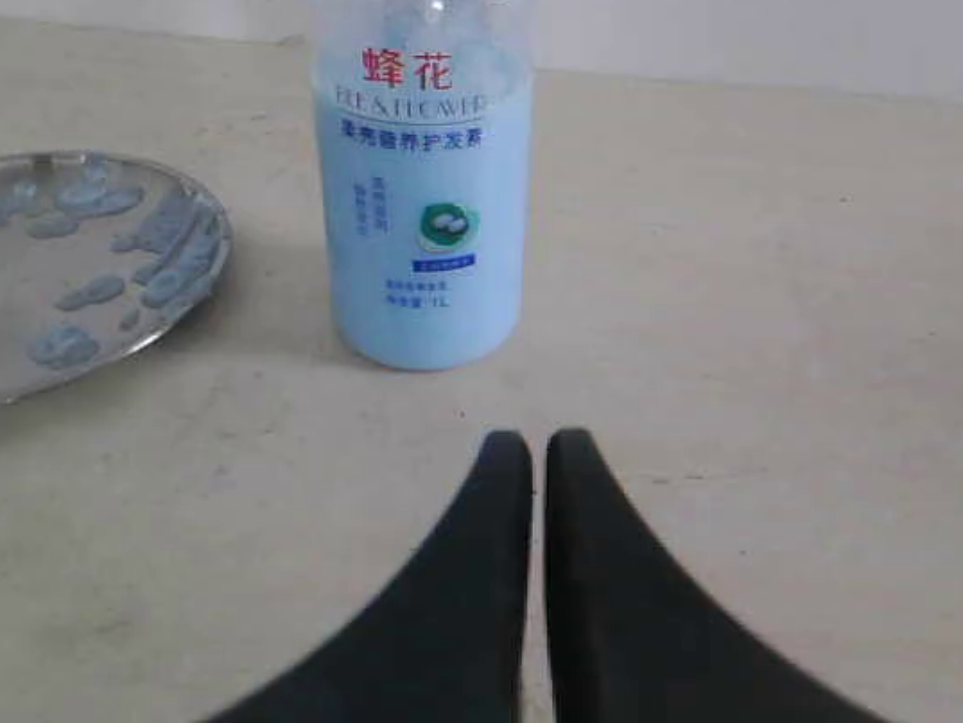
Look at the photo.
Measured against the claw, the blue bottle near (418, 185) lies left.
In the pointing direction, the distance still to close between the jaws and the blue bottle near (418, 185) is 22.0 cm.
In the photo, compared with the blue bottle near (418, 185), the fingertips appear lower.
